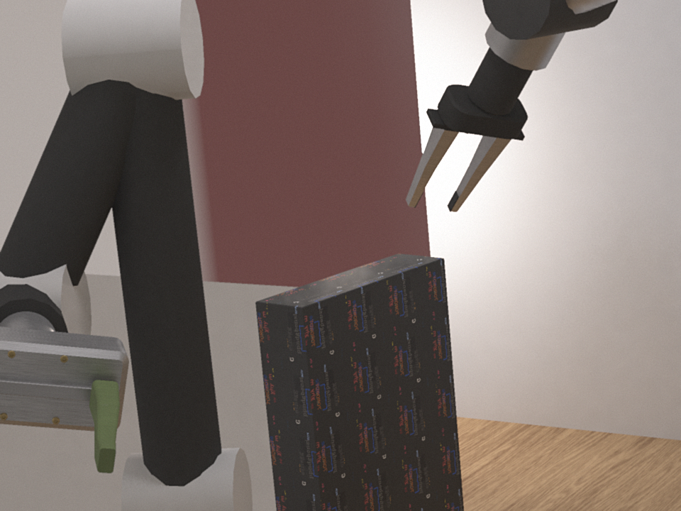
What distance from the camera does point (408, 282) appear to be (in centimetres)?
158.9

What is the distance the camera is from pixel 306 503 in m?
1.53

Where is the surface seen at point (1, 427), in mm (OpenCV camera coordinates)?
(-1047, 531, 5454)

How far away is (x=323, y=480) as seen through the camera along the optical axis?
4.994 feet

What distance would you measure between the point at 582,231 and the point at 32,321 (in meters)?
0.90

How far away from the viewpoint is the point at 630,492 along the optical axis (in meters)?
1.83

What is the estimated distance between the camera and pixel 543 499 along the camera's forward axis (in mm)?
1832

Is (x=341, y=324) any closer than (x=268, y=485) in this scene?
Yes

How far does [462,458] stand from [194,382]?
693 millimetres

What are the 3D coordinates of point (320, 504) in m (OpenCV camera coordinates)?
(-0.017, 0.215, 1.523)

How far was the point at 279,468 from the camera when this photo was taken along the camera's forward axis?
154.7cm

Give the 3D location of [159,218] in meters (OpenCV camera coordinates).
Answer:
(-0.135, -0.028, 1.312)

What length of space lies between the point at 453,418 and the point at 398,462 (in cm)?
8.5

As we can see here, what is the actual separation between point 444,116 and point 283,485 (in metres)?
0.38

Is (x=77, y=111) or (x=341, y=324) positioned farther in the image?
(x=341, y=324)

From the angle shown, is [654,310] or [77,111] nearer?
[77,111]

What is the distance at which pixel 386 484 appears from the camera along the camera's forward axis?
1.59m

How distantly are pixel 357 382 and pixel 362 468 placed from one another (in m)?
0.08

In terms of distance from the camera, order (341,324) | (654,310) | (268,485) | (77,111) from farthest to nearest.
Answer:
(268,485)
(654,310)
(341,324)
(77,111)

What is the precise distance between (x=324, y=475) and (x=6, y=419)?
0.43 metres

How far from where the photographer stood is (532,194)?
2.01 metres

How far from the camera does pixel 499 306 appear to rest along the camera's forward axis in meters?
2.06

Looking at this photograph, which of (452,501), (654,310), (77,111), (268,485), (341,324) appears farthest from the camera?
(268,485)
